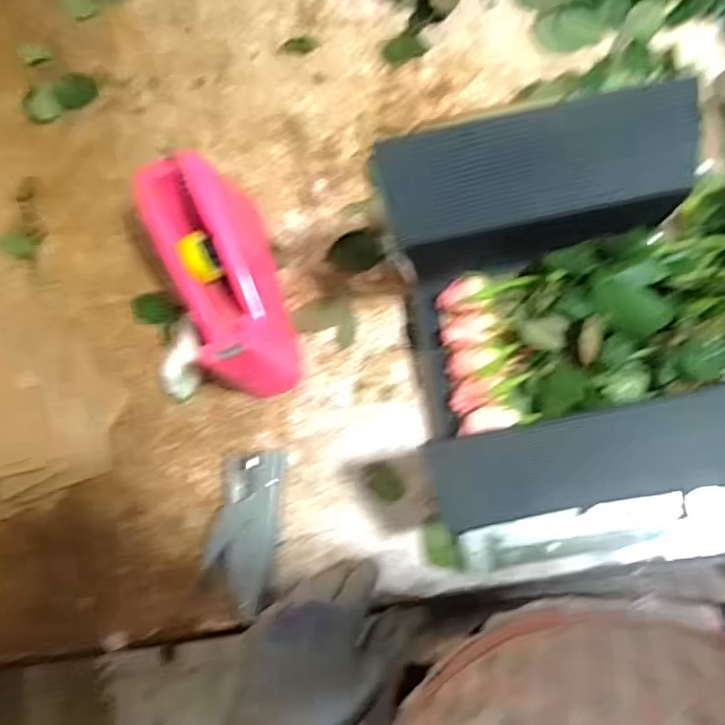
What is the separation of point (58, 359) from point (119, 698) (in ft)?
2.60

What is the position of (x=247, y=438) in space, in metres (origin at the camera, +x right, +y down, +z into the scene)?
(-0.105, 0.075, 0.608)

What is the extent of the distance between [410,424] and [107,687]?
897 mm

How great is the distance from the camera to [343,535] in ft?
1.88

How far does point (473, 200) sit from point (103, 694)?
3.658 ft

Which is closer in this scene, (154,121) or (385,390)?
(385,390)

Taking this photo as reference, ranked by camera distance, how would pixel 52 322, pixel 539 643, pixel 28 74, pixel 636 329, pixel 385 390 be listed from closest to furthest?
pixel 539 643 < pixel 636 329 < pixel 385 390 < pixel 52 322 < pixel 28 74

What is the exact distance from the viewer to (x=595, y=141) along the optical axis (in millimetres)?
389

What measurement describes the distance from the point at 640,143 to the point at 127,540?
21.62 inches

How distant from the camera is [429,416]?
1.882 feet

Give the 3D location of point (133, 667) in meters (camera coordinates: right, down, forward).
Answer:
(-0.403, 0.553, 1.146)

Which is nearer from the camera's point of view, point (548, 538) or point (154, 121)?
point (548, 538)

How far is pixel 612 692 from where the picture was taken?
0.948 feet

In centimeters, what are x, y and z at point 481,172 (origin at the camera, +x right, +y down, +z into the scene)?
(8.0, -12.1, 40.4)

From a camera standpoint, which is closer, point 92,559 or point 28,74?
point 92,559

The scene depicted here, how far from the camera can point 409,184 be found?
1.345 feet

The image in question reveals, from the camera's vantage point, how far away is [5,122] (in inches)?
28.22

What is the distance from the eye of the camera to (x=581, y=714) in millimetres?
274

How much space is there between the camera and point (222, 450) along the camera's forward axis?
607 mm

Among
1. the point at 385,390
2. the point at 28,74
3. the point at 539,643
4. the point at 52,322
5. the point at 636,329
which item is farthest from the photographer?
the point at 28,74

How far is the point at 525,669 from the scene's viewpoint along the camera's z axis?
13.19 inches

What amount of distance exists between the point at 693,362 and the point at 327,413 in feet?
1.06

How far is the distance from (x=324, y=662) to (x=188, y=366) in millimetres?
297
